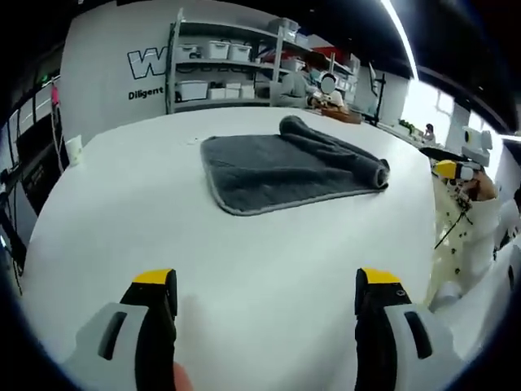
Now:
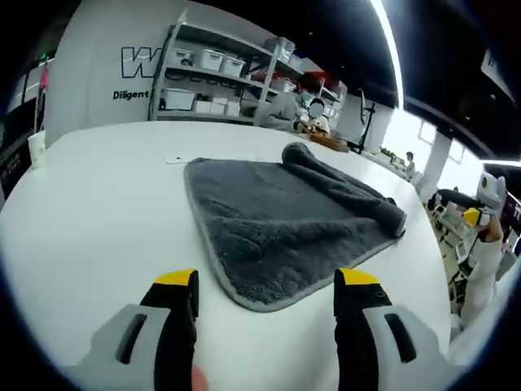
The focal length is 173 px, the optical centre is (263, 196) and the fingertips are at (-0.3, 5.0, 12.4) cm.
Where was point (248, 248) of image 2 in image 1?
[239, 183]
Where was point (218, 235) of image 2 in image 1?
[220, 177]
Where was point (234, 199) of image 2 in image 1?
[234, 160]
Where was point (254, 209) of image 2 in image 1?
[249, 164]
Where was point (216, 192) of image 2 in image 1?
[223, 156]
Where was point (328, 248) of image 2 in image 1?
[297, 186]
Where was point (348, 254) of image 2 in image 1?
[314, 191]
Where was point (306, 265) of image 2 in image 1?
[276, 195]
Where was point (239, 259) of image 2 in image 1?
[232, 189]
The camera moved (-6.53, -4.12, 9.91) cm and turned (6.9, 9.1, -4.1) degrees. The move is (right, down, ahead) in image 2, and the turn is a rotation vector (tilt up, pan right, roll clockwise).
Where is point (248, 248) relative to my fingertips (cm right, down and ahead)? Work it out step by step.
Same point in image 1: (239, 183)
Lens distortion: small
Corrected for the turn = (239, 183) rotated by (-6.9, -9.1, 4.1) degrees = (210, 201)
Disparity in y = 201 - 248 = -47 px
Pixels from centre = 201 - 196 = 5 px
Depth = (focal length * move down - pixels from centre * move ahead) / disparity = (173 * (-4.12) - 5 * 9.91) / (-47) = (-712.76 - 49.55) / (-47) = -762.31 / (-47) = 16.2 cm
Right of the camera ~ -1.4 cm
Down from the camera ~ 5.1 cm
Offset = (right, down, depth) - fingertips = (-1.4, 5.1, 16.2) - (-0.3, 5.0, 12.4) = (-1.1, 0.1, 3.8) cm
Between the fingers? no
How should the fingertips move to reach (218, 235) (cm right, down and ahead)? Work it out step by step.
Same point in image 1: (220, 177)
Lens distortion: small
Corrected for the turn = (220, 177) rotated by (-6.9, -9.1, 4.1) degrees = (191, 193)
Disparity in y = 193 - 235 = -42 px
Pixels from centre = 193 - 196 = -3 px
Depth = (focal length * move down - pixels from centre * move ahead) / disparity = (173 * (-4.12) - (-3) * 9.91) / (-42) = (-712.76 - (-29.73)) / (-42) = -683.03 / (-42) = 16.3 cm
Right of the camera ~ -4.4 cm
Down from the camera ~ 3.8 cm
Offset = (right, down, depth) - fingertips = (-4.4, 3.8, 16.3) - (-0.3, 5.0, 12.4) = (-4.1, -1.2, 3.9) cm
Between the fingers? no
